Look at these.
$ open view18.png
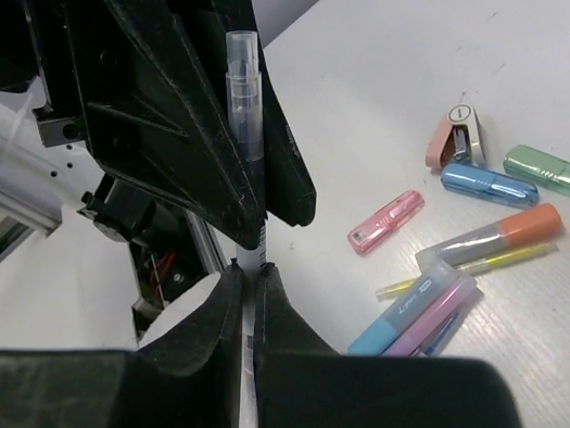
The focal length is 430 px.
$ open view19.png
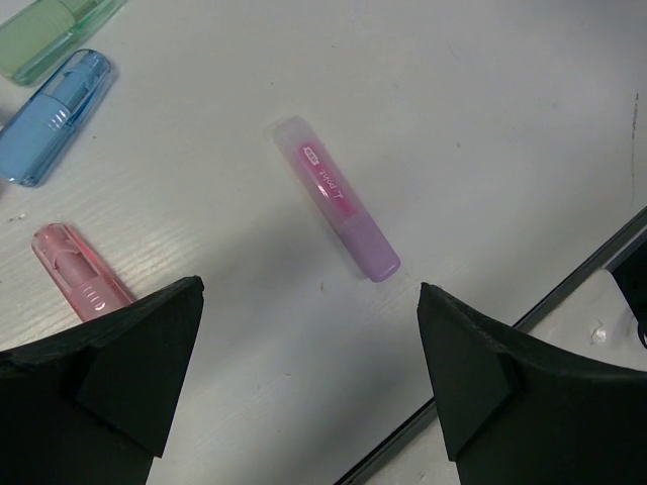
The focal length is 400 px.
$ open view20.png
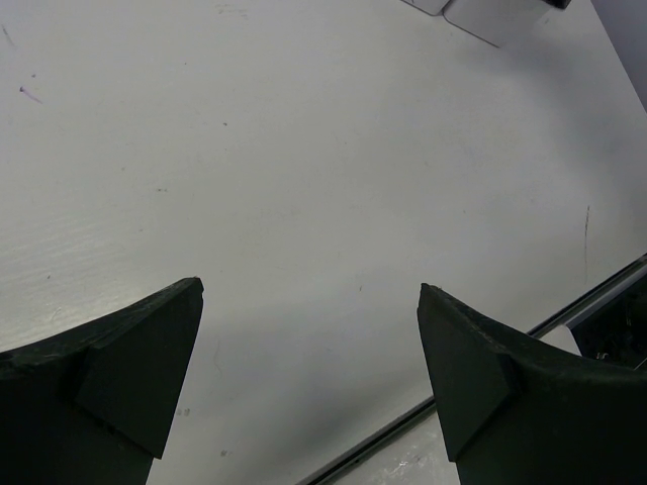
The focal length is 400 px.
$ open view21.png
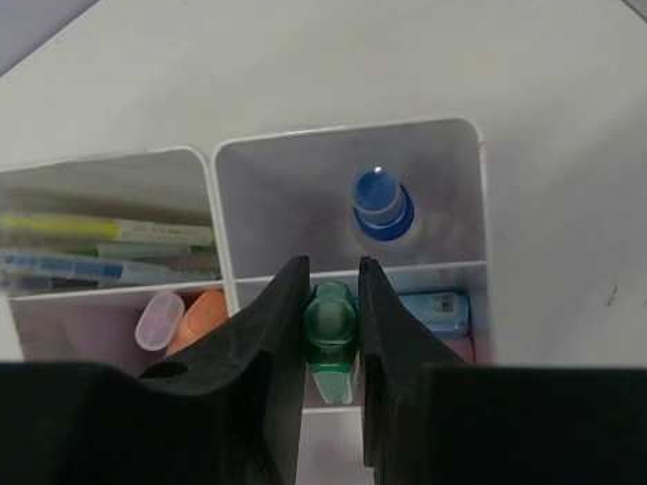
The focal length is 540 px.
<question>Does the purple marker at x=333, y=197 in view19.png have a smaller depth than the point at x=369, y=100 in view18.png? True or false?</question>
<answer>true</answer>
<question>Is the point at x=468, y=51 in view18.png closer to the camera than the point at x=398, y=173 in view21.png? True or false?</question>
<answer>false</answer>
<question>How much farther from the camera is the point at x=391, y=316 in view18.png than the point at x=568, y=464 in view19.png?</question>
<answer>31 cm</answer>
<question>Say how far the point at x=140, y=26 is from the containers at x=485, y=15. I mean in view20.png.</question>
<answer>about 36 cm</answer>
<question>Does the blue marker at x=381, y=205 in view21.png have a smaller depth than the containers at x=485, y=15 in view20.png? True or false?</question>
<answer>true</answer>
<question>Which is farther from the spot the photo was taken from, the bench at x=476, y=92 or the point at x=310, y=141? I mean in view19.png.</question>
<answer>the bench at x=476, y=92</answer>
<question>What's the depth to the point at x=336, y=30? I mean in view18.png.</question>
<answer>about 65 cm</answer>
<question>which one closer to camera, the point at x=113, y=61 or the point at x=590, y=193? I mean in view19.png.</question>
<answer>the point at x=113, y=61</answer>
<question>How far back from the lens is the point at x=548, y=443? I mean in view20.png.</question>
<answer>about 6 cm</answer>
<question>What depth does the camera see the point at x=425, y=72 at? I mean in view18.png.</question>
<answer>about 52 cm</answer>
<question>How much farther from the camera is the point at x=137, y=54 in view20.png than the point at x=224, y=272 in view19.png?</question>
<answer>7 cm</answer>
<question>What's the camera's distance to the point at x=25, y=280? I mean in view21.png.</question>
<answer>about 22 cm</answer>
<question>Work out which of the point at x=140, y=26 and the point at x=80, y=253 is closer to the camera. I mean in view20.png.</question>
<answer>the point at x=80, y=253</answer>
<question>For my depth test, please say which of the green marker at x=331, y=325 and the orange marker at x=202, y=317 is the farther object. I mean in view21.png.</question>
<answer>the orange marker</answer>
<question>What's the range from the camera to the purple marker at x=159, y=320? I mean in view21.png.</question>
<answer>about 22 cm</answer>
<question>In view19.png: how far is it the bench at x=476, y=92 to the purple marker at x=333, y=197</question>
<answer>about 15 cm</answer>
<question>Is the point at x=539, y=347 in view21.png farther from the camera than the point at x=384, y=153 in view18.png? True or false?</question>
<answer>false</answer>
